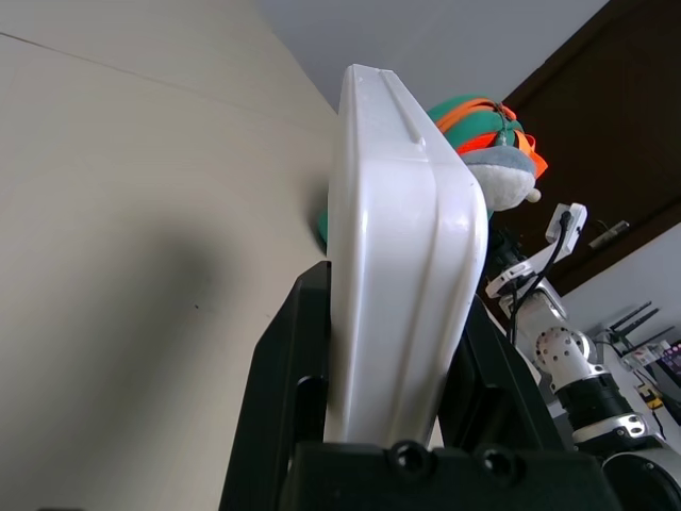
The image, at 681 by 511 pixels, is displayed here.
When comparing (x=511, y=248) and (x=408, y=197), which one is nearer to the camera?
(x=408, y=197)

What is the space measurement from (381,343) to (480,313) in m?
0.03

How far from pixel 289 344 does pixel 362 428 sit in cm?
2.8

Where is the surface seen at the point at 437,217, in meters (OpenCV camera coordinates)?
(0.018, -0.007, 0.077)

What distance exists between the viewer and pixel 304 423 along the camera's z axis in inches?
3.34

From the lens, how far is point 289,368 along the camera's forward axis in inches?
3.29

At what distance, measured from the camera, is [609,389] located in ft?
1.36

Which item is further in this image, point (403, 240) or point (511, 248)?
point (511, 248)

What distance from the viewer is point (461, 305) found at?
0.08m

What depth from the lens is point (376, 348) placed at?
88 mm

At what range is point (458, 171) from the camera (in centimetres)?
8.3

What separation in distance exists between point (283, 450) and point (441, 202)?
0.05 meters

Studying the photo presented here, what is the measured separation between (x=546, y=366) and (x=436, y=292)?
43.8cm

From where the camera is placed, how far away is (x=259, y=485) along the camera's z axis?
0.207ft

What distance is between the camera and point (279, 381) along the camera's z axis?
3.20 inches

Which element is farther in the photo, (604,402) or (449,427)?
(604,402)

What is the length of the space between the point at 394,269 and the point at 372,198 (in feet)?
0.05

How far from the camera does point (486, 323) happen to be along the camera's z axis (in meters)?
0.10

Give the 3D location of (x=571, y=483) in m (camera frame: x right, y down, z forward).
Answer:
(0.033, 0.032, 0.060)

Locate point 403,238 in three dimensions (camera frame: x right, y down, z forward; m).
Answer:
(0.011, -0.003, 0.077)

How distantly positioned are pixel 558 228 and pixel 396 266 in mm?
458
